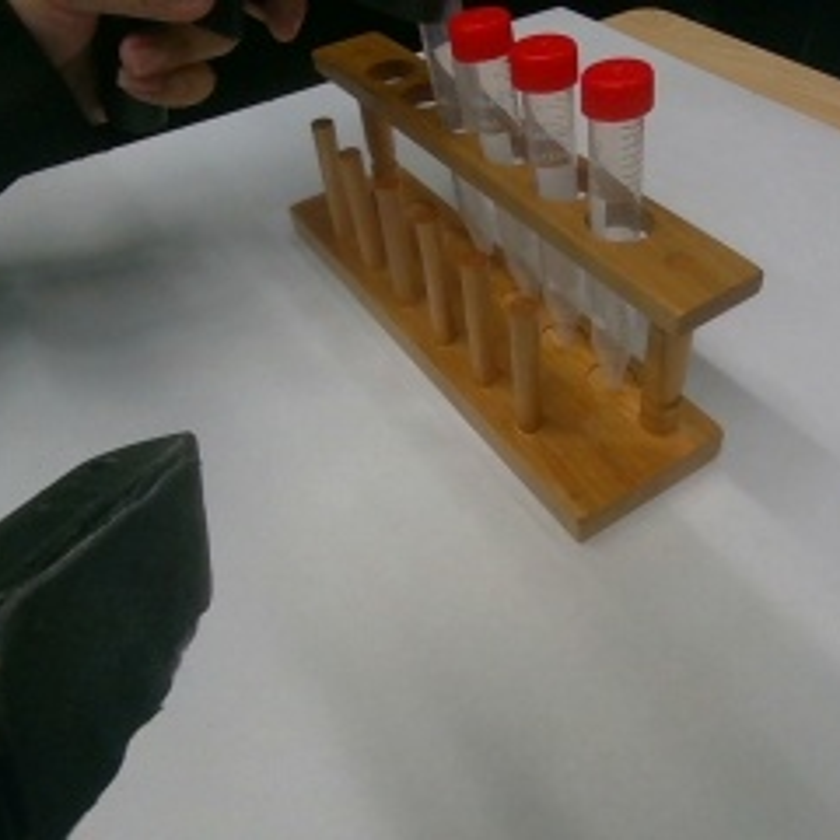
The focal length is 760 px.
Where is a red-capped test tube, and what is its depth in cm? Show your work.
Location: (621, 78)
Endpoints: (617, 61), (617, 239)
Apparent span = 239 − 61 = 178 px
True span ≈ 5.2 cm
Distance from the camera = focal length × true span / apparent span = 760 × 5.2 / 178 = 22.2 cm
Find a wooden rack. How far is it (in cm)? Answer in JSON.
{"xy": [600, 442], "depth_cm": 27.5}
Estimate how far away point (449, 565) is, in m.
0.261
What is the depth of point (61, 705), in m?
0.061
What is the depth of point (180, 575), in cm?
7.7
